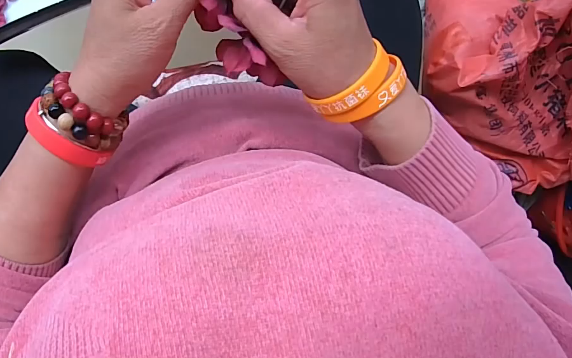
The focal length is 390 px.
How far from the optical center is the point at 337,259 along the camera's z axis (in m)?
0.151

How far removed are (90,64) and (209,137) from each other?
102mm

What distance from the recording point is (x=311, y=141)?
0.935ft

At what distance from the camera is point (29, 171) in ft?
0.665

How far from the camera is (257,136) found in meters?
0.276

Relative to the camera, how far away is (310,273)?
0.148m

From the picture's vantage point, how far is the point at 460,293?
0.152 meters

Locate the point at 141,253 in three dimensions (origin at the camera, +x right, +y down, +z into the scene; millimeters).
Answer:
(-60, 31, 152)

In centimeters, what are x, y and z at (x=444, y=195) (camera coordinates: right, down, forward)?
(11.5, 1.0, 26.5)

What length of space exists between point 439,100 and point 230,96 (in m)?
0.504

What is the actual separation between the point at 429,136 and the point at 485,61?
50.1 cm

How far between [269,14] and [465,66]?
539 mm

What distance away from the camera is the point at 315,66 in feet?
0.690

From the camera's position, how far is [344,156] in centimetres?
29.5

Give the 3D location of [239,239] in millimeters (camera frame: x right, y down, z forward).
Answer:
(-19, 24, 155)

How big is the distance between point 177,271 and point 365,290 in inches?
2.89

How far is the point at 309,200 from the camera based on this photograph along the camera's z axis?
0.583 ft
